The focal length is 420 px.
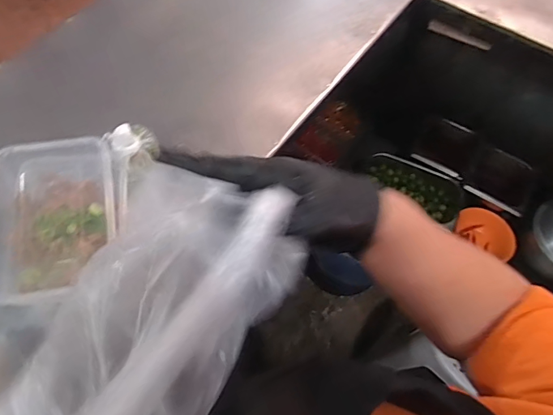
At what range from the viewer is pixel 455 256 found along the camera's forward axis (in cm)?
34.1

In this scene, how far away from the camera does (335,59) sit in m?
0.66

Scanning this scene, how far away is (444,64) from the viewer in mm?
1184

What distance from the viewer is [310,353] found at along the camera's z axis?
5.015ft

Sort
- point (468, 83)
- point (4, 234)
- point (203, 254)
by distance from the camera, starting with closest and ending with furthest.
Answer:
point (203, 254)
point (4, 234)
point (468, 83)

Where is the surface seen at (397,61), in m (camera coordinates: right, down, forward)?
(0.331, -0.400, 1.174)

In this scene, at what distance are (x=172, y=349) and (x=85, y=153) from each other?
28.2 cm

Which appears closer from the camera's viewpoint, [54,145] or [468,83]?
[54,145]

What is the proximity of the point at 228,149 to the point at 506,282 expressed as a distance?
0.37 m

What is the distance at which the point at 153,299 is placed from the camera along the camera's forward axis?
0.25 metres

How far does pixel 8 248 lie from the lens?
40.2 cm

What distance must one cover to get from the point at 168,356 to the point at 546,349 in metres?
0.25

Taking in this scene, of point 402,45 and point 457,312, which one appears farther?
point 402,45

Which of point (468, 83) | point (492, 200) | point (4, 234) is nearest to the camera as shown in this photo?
point (4, 234)

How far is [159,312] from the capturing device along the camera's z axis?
9.70 inches

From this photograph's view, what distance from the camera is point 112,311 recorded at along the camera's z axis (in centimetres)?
24.8

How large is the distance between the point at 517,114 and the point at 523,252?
0.40m

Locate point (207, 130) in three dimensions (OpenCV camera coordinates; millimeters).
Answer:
(-104, -114, 615)

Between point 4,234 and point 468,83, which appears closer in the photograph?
point 4,234

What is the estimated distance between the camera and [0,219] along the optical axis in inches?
15.88

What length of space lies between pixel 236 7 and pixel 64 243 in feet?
1.83

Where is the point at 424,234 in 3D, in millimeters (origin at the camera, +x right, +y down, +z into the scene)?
(113, 21, 328)

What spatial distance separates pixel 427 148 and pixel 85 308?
1.12 meters
